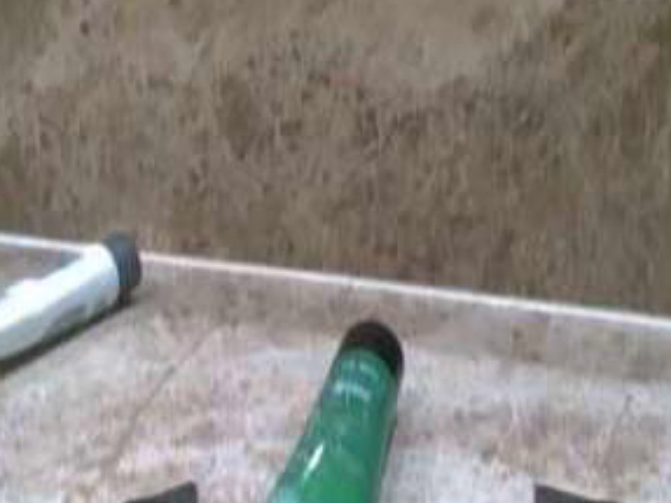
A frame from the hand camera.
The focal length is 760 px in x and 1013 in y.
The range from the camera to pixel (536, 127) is thirty-three centimetres.
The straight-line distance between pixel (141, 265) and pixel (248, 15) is eleven centimetres.
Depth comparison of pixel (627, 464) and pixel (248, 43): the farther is pixel (248, 43).
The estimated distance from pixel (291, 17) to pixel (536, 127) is eleven centimetres.
